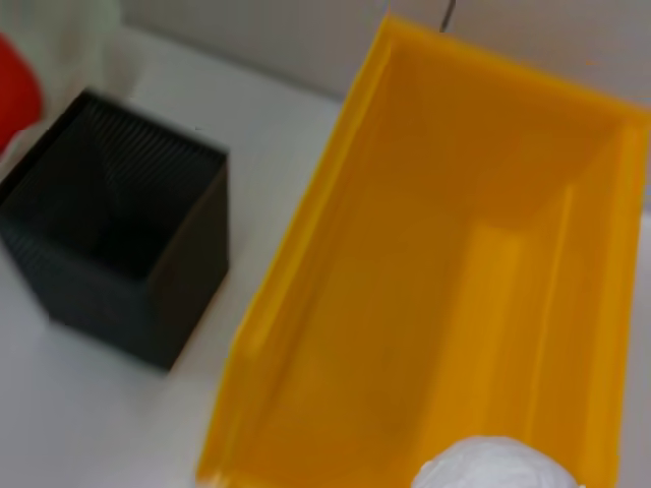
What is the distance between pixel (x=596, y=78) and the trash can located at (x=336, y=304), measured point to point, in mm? Roughly 204 mm
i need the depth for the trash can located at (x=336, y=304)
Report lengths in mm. Roughly 359 mm
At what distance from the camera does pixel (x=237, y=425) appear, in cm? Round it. Roughly 24 cm
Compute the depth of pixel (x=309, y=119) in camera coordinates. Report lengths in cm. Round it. Roughly 43 cm
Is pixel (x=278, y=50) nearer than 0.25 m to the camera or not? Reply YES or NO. NO
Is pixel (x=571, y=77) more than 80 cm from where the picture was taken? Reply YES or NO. NO
